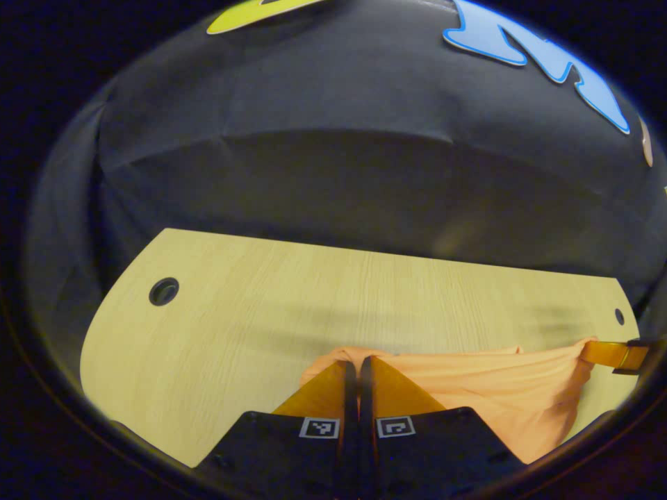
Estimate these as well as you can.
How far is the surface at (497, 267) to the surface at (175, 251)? 57.7 cm
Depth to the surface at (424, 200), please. 28.4 cm
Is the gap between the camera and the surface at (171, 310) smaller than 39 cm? yes
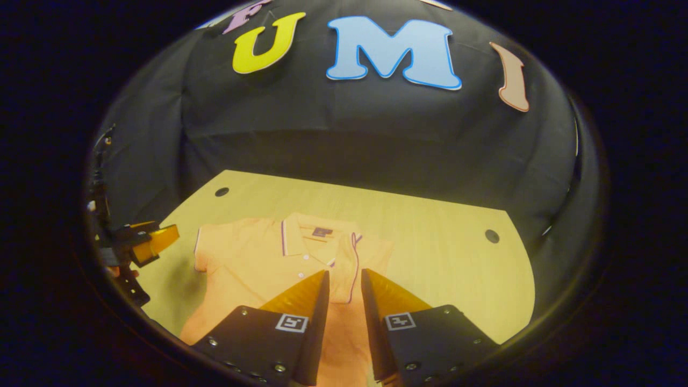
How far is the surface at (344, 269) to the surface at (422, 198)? 36.0 cm
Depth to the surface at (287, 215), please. 42.9 cm
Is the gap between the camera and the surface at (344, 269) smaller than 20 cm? no
